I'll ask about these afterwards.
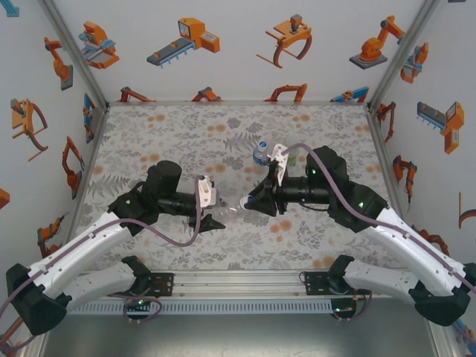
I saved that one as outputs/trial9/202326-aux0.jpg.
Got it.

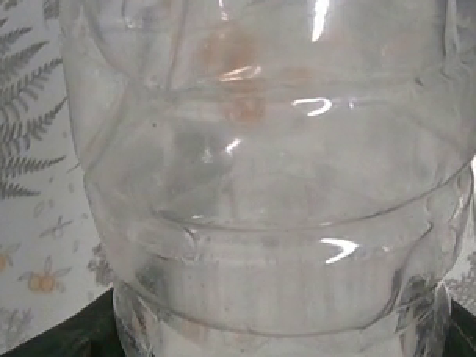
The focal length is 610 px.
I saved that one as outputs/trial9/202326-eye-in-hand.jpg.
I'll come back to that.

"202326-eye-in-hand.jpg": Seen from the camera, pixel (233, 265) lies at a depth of 0.080 m.
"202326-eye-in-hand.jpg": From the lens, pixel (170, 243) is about 0.083 m away.
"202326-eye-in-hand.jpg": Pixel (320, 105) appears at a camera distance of 0.077 m.
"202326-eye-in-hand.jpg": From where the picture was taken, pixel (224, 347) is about 0.085 m away.
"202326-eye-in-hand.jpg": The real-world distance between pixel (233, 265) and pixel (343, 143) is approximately 0.021 m.
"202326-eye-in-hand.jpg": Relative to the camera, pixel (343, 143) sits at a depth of 0.078 m.
